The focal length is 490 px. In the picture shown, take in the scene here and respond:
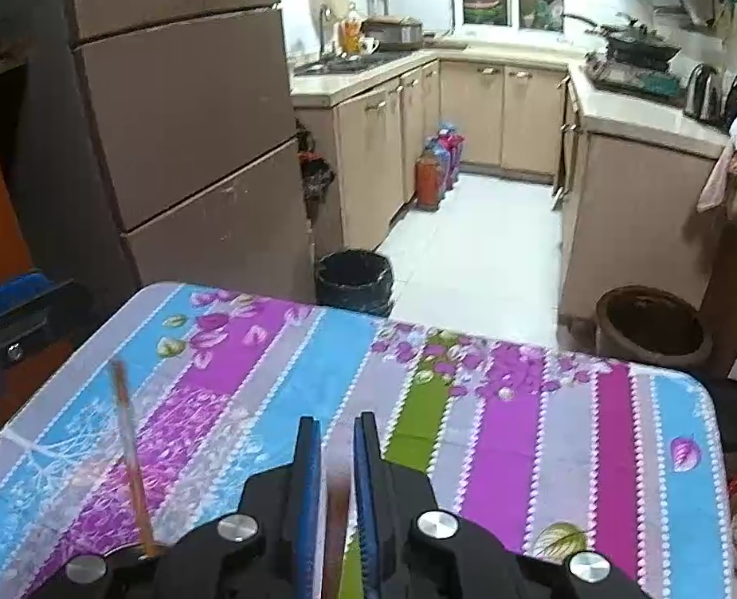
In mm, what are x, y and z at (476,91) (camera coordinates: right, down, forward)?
(643, -1222, 2647)

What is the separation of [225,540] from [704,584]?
423mm

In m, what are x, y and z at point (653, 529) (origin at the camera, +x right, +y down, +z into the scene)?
(0.252, 0.195, 0.338)

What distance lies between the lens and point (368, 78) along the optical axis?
1.764 m

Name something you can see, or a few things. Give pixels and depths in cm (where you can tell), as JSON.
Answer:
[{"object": "blurred brown chopstick", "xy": [333, 578]}, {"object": "flower-striped table", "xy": [495, 411], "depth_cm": 46.4}]

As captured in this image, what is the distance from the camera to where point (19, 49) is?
2.133 feet

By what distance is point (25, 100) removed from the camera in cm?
72.3

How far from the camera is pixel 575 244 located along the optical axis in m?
1.486

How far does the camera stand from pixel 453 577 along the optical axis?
0.065m

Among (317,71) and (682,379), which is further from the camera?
(317,71)

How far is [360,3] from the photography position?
269.9cm

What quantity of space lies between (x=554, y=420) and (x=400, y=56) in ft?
7.844

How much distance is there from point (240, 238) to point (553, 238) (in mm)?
1720

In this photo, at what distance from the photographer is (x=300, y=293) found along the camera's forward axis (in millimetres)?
1388

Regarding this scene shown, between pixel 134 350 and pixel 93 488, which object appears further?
pixel 134 350

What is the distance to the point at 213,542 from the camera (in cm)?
6.8

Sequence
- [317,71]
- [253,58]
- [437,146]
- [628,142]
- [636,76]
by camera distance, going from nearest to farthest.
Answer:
[253,58], [628,142], [636,76], [317,71], [437,146]

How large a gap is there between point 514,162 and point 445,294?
1.365m
